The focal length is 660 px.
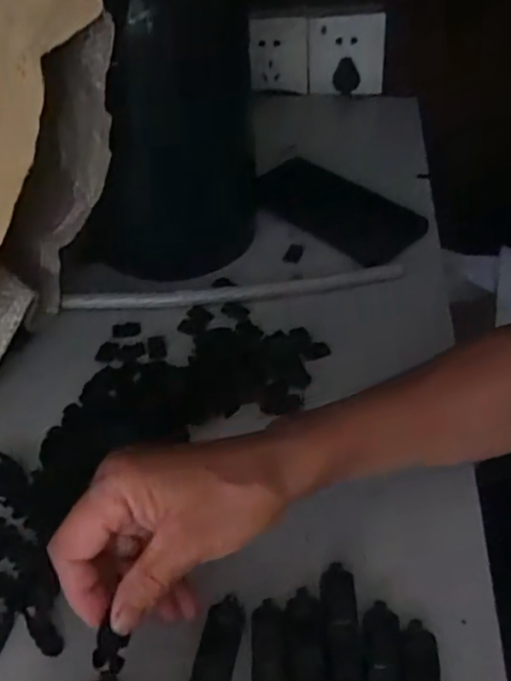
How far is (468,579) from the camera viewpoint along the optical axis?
0.349m

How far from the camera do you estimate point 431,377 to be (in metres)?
0.356

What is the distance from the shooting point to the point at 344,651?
31.7cm

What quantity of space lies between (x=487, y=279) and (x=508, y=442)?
363mm

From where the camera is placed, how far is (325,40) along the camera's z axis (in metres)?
0.750

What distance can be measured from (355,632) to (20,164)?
312mm

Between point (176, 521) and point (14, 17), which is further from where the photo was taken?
point (14, 17)

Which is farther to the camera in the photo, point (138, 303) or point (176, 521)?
point (138, 303)

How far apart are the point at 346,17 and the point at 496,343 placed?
0.506 metres

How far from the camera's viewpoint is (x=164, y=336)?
0.496 metres

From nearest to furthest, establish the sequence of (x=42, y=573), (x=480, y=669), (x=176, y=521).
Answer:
1. (x=176, y=521)
2. (x=480, y=669)
3. (x=42, y=573)

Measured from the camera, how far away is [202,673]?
0.315m

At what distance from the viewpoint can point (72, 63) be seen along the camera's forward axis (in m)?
0.396

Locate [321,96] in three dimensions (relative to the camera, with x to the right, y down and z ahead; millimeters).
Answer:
(78, -284, 779)

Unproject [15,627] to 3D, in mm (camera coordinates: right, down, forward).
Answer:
(-127, 152, 342)

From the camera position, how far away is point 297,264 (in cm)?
54.7

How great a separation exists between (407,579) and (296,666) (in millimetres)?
78

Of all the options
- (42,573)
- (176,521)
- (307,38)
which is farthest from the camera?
(307,38)

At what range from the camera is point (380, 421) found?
1.089 feet

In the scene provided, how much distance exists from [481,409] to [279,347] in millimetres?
165

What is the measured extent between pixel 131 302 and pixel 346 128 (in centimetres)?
37.5

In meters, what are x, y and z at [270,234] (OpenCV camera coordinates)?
(0.013, -0.092, 0.575)
